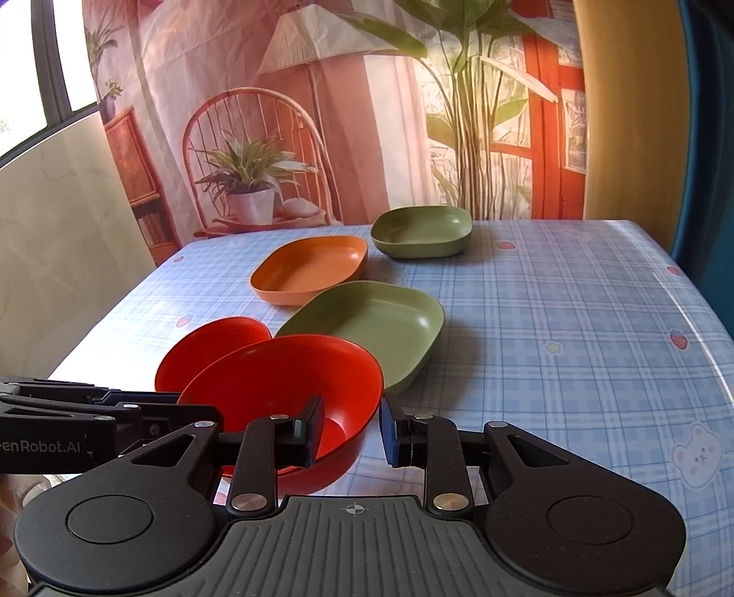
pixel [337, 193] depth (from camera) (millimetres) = 696
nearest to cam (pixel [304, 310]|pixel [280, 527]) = pixel [280, 527]
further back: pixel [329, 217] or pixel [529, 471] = pixel [329, 217]
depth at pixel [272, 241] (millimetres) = 619
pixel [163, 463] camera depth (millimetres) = 70
